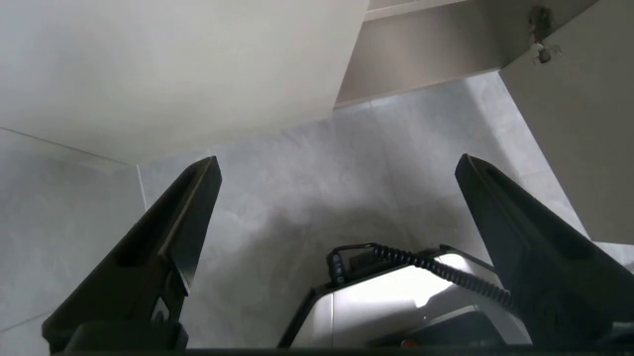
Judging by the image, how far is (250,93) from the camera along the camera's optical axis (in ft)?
1.451

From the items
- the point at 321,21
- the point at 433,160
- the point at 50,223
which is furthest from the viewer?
the point at 433,160

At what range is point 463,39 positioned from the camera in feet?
2.185

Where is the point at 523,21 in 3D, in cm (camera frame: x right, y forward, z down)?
(38.6, 59.2, -30.2)

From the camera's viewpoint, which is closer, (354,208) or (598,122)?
(598,122)

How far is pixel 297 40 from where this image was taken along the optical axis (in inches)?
13.22

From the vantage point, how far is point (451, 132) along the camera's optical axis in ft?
2.538

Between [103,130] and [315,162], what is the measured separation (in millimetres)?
427

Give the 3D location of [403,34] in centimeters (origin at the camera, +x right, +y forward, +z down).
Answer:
(17.9, 65.7, -30.5)

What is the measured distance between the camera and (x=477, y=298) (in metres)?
0.494

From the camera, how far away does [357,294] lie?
50.2 centimetres

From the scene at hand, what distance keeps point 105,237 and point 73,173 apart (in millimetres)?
122

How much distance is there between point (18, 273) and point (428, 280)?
53.7cm

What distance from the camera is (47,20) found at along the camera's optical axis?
215 mm

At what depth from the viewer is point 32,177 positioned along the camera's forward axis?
1.335 ft

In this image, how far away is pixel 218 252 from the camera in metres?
0.712

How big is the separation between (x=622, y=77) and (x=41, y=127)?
0.777 meters

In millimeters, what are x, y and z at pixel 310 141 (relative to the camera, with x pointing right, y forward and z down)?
(-14, 743, -93)

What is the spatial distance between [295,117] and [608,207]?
597 millimetres

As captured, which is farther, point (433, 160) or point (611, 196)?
point (433, 160)

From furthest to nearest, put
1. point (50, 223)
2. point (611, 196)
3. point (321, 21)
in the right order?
point (611, 196) > point (50, 223) > point (321, 21)

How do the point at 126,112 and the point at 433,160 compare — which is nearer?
the point at 126,112

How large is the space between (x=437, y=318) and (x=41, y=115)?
60.0 cm
